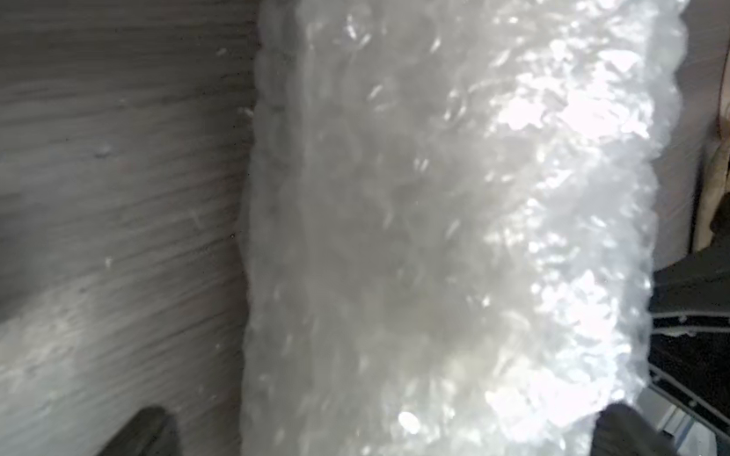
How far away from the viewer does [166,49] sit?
111mm

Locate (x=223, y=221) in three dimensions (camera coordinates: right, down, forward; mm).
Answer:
(-32, -2, 135)

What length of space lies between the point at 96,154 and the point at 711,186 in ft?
1.527

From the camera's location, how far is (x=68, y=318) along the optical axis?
0.116 meters

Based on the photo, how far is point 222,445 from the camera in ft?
0.515

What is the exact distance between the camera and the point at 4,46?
9.1cm

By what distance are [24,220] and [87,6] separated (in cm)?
3.6

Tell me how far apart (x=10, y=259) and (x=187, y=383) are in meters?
0.052

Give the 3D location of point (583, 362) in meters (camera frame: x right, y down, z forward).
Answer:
(0.045, 0.025, 0.128)

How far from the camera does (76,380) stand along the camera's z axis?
0.398 feet

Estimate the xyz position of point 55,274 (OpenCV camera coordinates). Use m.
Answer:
(-0.056, 0.007, 0.111)

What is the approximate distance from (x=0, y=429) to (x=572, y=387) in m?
0.109

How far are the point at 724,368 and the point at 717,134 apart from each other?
0.320 m

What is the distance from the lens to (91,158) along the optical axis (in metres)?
0.108

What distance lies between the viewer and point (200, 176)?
0.127m

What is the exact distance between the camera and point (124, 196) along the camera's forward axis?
0.116 m

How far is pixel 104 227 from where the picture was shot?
0.376 feet

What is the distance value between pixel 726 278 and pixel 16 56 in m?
0.216
